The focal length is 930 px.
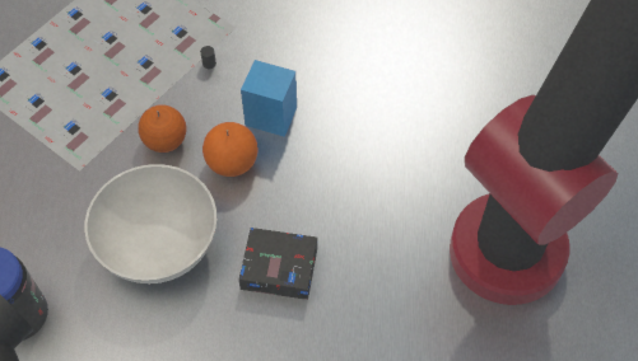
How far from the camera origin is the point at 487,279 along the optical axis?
1054 mm

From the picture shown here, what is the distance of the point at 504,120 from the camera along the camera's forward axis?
918mm

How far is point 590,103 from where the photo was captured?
0.82m

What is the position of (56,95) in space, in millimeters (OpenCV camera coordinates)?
(-346, -111, 1229)

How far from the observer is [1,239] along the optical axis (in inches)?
44.10

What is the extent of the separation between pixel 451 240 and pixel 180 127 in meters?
0.36

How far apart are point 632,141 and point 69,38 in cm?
76.0

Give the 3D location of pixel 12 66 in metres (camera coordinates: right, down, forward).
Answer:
(-0.412, -0.153, 1.254)

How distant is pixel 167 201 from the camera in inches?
44.52

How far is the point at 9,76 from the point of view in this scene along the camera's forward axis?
1.25m

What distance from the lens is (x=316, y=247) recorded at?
109.1cm

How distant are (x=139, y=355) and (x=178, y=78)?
15.33 inches

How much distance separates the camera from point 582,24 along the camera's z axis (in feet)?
2.63

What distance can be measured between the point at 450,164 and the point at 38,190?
515 millimetres
